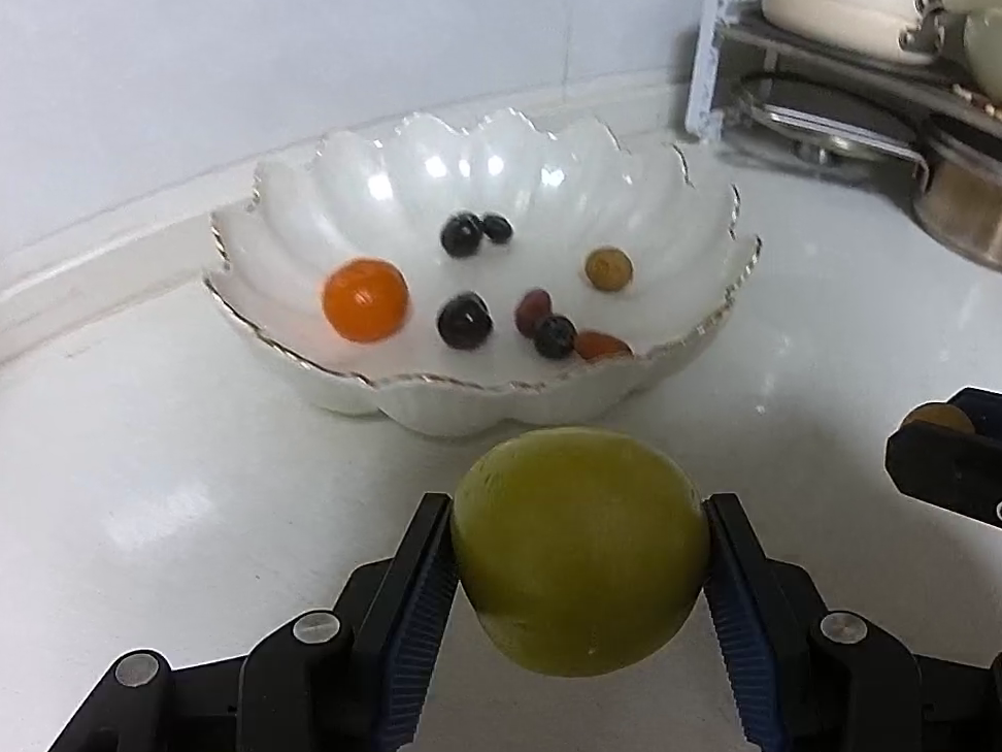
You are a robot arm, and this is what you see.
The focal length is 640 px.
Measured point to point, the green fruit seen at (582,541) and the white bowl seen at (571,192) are 13 inches apart.
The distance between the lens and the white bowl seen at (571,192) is 16 inches.
